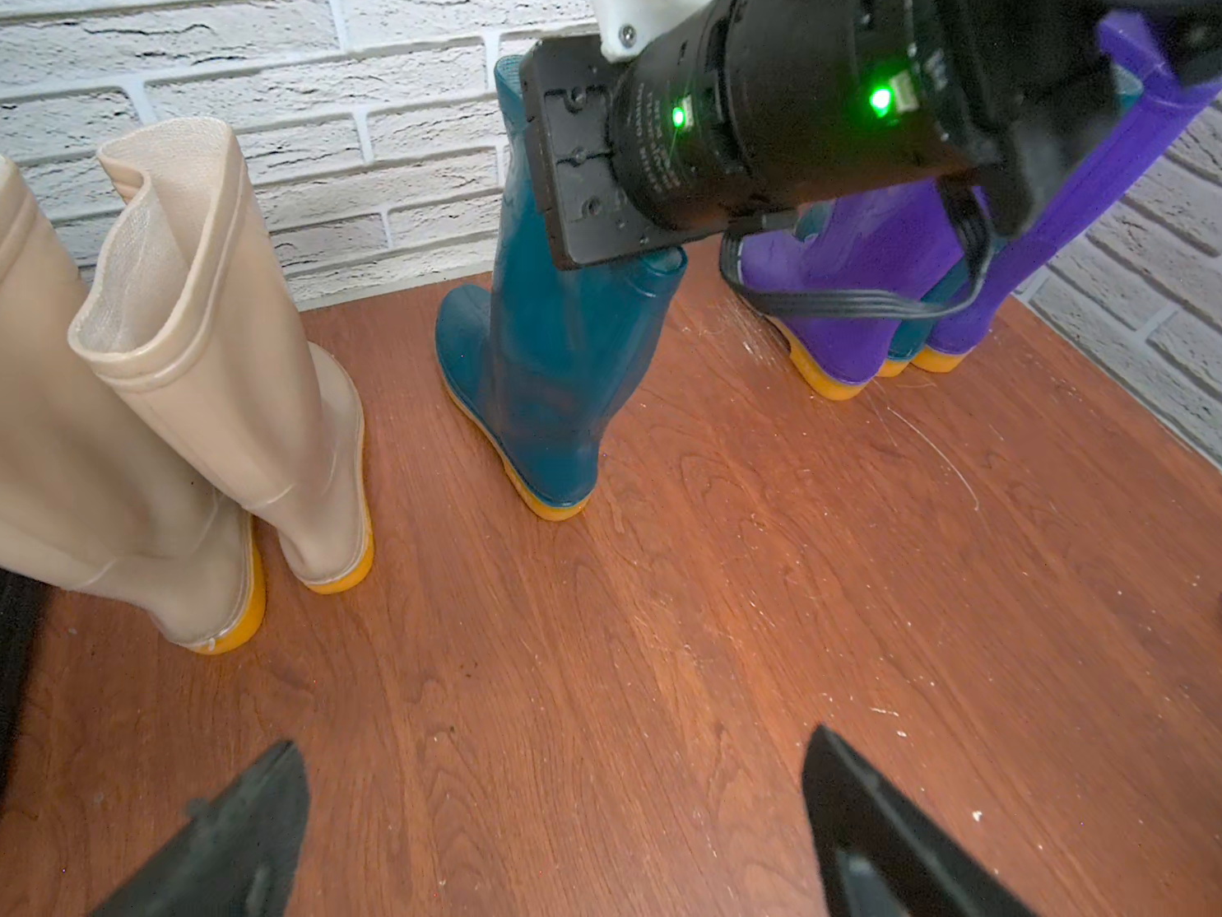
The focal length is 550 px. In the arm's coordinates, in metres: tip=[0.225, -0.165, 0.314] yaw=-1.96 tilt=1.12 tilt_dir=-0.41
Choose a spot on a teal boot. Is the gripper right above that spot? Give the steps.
Teal boot: at (559, 356)
Where the gripper would land: (538, 850)
Error right in the picture ≈ 0.005 m
Error up in the picture ≈ 0.210 m
Picture right, in the arm's axes = (cos(yaw), sin(yaw)) = (cos(-1.96), sin(-1.96)) = (-0.379, -0.925)
Picture up, in the arm's axes = (-sin(yaw), cos(yaw)) = (0.925, -0.379)
Move = error right * picture right + error up * picture up = 0.005 * (-0.379, -0.925) + 0.210 * (0.925, -0.379) = (0.192, -0.084) m
Goal = tip + move = (0.225, -0.165) + (0.192, -0.084) = (0.417, -0.249) m
Distance to move = sqrt(0.192^2 + (-0.084)^2) = 0.210 m
Lined up (within 0.02 m)? 0.210 >= 0.02, so no
